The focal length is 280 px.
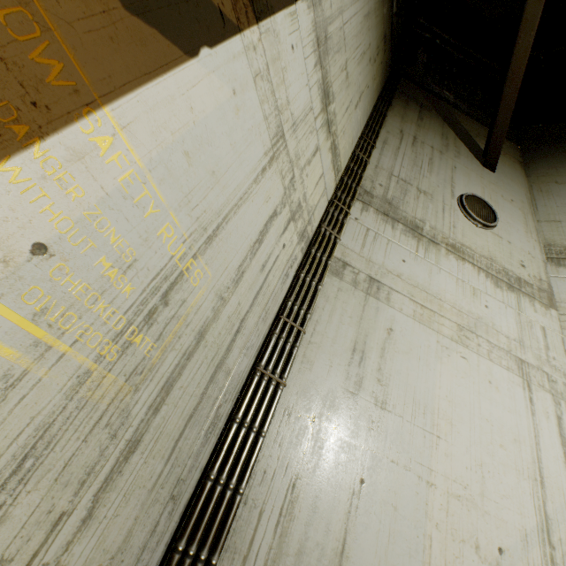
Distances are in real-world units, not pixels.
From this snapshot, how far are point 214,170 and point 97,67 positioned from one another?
0.76 metres

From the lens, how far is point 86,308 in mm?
1208

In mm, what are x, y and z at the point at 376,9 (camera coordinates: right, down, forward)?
(1728, -5070, 5242)

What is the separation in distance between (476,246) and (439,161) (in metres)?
2.15

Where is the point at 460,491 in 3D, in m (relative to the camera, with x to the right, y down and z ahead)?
(1.64, 1.93, 2.62)

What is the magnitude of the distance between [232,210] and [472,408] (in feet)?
10.8

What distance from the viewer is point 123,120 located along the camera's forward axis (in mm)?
1262

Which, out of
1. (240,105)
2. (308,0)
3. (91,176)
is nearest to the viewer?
(91,176)

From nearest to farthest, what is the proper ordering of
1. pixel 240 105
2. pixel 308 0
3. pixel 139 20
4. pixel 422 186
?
pixel 139 20 < pixel 240 105 < pixel 308 0 < pixel 422 186

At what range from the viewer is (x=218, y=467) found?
2.06m

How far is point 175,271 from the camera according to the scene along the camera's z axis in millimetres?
1629

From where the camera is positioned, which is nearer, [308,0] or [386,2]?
[308,0]

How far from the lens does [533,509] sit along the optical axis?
276cm

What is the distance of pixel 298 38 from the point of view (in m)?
2.65

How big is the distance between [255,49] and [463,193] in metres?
4.97

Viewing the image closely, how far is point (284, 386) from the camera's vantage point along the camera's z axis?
8.35 ft

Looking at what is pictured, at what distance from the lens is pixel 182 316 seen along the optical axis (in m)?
1.72

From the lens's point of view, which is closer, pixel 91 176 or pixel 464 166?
pixel 91 176

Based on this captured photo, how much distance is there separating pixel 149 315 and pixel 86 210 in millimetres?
590

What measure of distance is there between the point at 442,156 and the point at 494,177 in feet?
4.55

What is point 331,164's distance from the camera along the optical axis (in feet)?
12.8

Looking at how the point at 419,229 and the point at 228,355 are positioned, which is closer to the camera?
the point at 228,355

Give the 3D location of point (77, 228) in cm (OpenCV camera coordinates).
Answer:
(-83, -22, 114)
